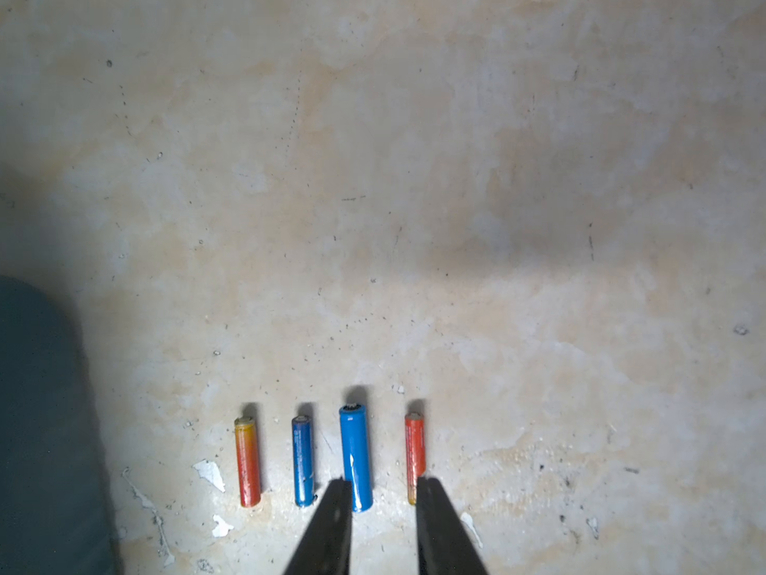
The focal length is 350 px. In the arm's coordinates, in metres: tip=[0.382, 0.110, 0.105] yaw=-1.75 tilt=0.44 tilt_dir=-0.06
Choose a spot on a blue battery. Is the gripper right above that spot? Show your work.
Blue battery: pixel (352, 413)
Where the gripper would land: (377, 398)
Offset right in the picture ≈ -0.012 m
Offset up in the picture ≈ -0.004 m
Picture right, in the arm's axes = (cos(yaw), sin(yaw)) = (cos(-1.75), sin(-1.75)) = (-0.178, -0.984)
Picture up, in the arm's axes = (-sin(yaw), cos(yaw)) = (0.984, -0.178)
Move = offset right · picture right + offset up · picture up = -0.012 · (-0.178, -0.984) + (-0.004) · (0.984, -0.178) = (-0.002, 0.013) m
Target = tip + move = (0.382, 0.110) + (-0.002, 0.013) = (0.380, 0.123) m
Distance to move = √((-0.002)² + 0.013²) = 0.013 m
Lined up (within 0.02 m)? 0.013 < 0.02, so yes
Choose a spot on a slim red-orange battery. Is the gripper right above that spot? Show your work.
Slim red-orange battery: pixel (248, 457)
Where the gripper would land: (377, 398)
Offset right in the picture ≈ -0.067 m
Offset up in the picture ≈ -0.028 m
Picture right, in the arm's axes = (cos(yaw), sin(yaw)) = (cos(-1.75), sin(-1.75)) = (-0.178, -0.984)
Picture up, in the arm's axes = (-sin(yaw), cos(yaw)) = (0.984, -0.178)
Move = offset right · picture right + offset up · picture up = -0.067 · (-0.178, -0.984) + (-0.028) · (0.984, -0.178) = (-0.016, 0.071) m
Target = tip + move = (0.382, 0.110) + (-0.016, 0.071) = (0.366, 0.181) m
Distance to move = √((-0.016)² + 0.071²) = 0.073 m
Lined up (within 0.02 m)? 0.073 ≥ 0.02, so no
